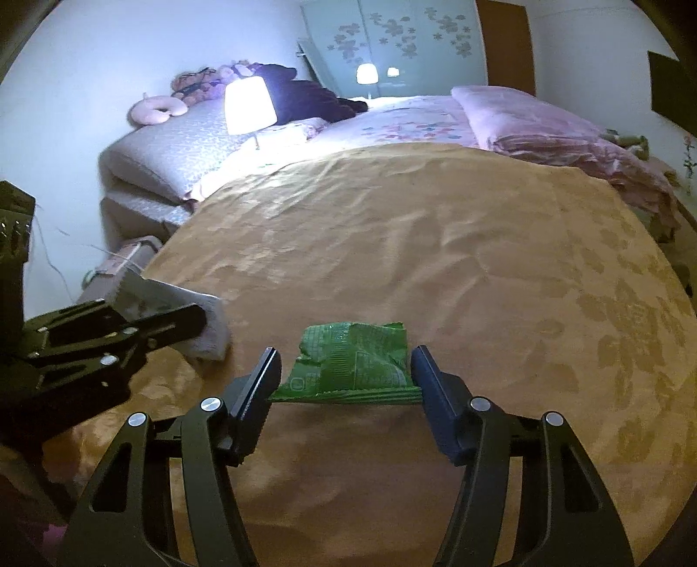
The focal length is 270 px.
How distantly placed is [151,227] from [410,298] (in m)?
1.11

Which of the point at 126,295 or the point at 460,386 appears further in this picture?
the point at 126,295

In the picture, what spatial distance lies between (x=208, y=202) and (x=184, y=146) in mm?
913

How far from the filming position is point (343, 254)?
20.1 centimetres

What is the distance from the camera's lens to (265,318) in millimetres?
170

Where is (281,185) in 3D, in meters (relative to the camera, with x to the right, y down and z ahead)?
(-0.084, -0.131, 0.323)

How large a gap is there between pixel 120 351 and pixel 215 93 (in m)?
1.79

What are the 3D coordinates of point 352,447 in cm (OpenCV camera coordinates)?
(0.3, 7.2, 10.7)

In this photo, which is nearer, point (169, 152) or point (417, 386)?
point (417, 386)

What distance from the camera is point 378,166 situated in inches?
12.26

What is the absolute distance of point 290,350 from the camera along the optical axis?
0.15 m

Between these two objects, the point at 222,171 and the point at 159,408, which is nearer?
the point at 159,408

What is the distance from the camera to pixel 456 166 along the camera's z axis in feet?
0.93

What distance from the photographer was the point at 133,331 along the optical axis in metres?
0.10

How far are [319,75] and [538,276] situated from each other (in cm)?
366.1

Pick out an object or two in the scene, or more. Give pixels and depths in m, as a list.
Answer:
- green packet (353, 362): 0.104 m

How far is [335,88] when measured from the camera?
9.417ft

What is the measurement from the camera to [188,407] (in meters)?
0.13
